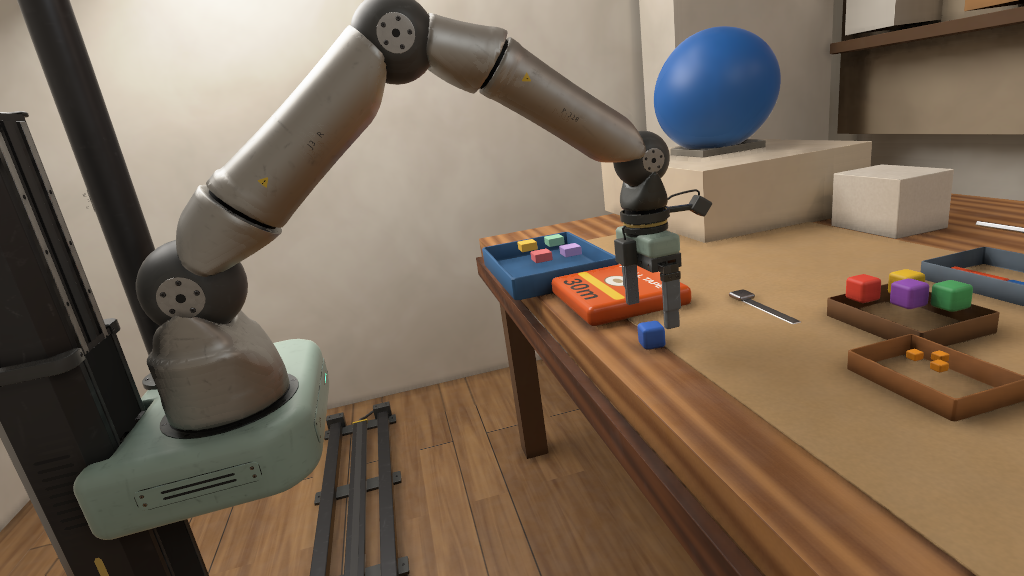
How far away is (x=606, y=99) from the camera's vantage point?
7.867 ft

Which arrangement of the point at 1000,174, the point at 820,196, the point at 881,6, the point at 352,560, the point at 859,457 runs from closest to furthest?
the point at 859,457
the point at 820,196
the point at 352,560
the point at 881,6
the point at 1000,174

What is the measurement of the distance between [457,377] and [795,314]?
187.9cm

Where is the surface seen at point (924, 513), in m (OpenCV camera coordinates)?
(0.351, 0.192, 0.467)

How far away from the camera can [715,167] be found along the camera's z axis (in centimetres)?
132.5

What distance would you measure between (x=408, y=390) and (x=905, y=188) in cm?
202.1

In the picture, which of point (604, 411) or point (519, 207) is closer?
point (604, 411)

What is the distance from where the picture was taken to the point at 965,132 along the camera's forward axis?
2015 millimetres

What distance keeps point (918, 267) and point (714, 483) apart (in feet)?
2.414

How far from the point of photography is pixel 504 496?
1.749m

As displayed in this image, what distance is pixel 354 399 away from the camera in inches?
97.92

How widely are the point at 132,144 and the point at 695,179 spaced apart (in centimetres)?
198.2

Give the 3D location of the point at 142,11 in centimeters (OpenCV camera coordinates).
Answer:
(-129.2, -96.7, 192.0)

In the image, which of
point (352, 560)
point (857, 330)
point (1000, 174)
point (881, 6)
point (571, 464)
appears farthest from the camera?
point (1000, 174)

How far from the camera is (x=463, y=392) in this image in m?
2.450

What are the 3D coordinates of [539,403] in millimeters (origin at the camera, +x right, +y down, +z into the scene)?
(94, 393, 1870)

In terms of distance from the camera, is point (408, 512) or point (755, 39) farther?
point (408, 512)

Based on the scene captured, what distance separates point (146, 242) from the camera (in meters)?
0.764

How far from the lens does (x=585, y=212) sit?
251.4 centimetres

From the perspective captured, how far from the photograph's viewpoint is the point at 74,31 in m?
0.684

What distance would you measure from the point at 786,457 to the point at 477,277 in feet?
6.465

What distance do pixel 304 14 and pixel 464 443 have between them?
1707 millimetres
